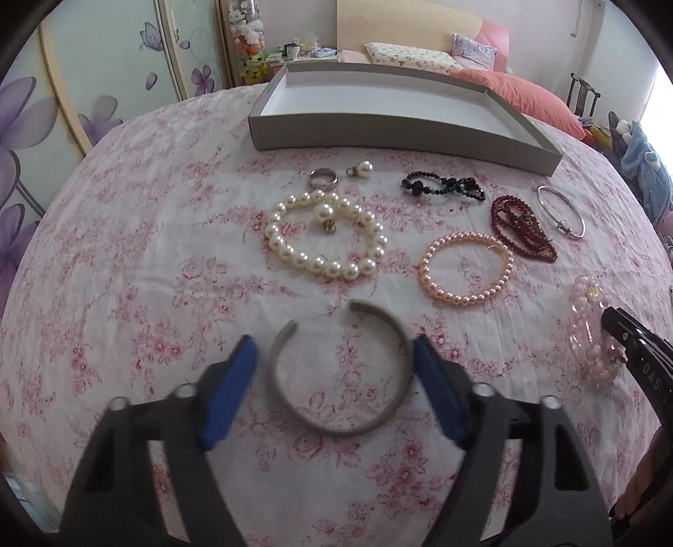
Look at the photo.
Q: Ranking the empty grey cardboard tray at (378,134) and the floral bedsheet at (126,274) by distance from the camera, which comes out farther?
A: The empty grey cardboard tray
Q: Tell me the distance between the camera and point (331,359). A rough figure will do.
A: Around 119 millimetres
Q: point (274,68) vs point (129,343), which is further away
A: Point (274,68)
Q: What's the z-distance of point (171,179) from the camera? A rough figure will do.
A: Around 192 millimetres
Q: How far away from the viewer does point (461,319) sit? A rough figure will do.
A: Around 129 millimetres
